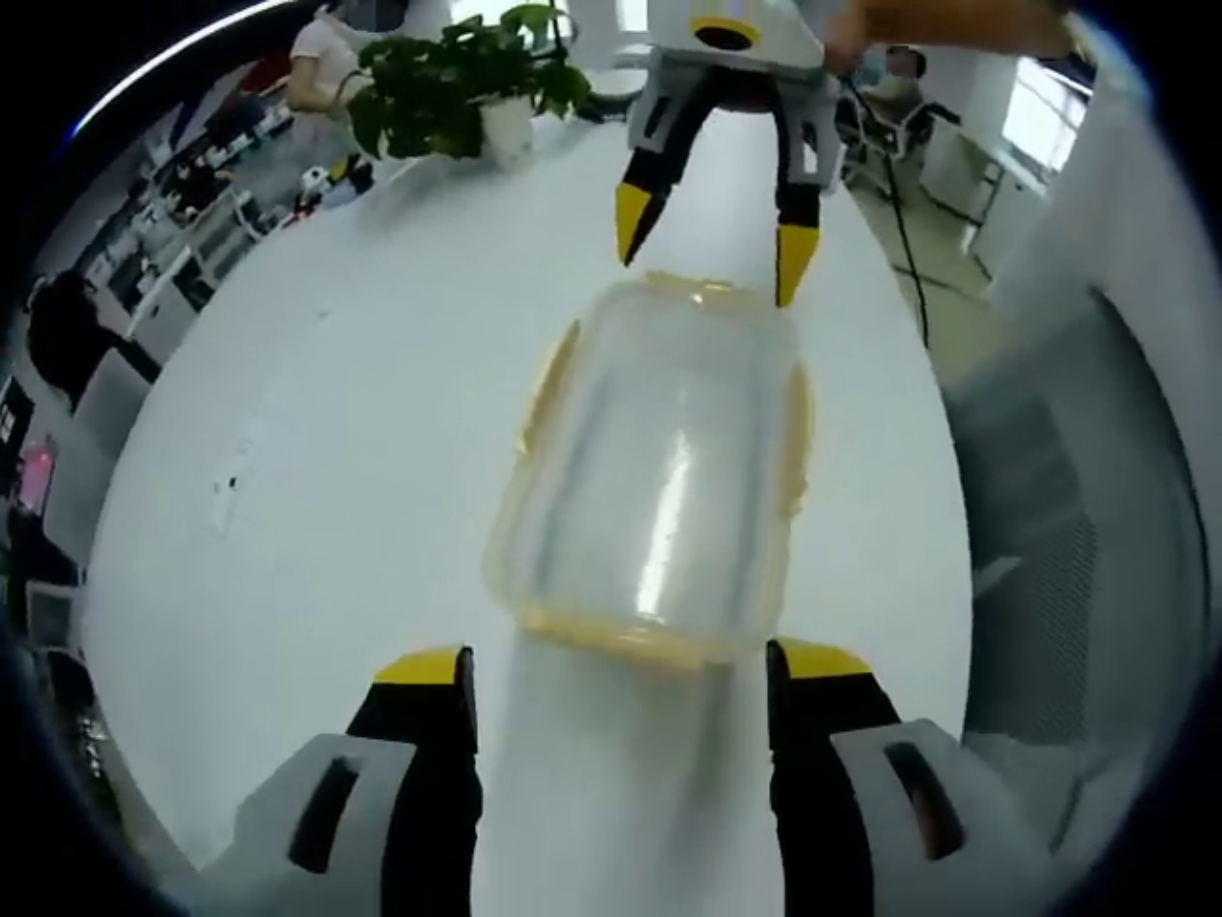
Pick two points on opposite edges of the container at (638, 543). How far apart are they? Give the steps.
True span ≈ 17.2 cm
Opposite edges: (522, 436), (801, 498)
Span in pixels = √((801 - 522)² + (498 - 436)²) = 286 px
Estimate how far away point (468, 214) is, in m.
0.404
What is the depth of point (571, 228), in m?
0.364
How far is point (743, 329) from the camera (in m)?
0.284
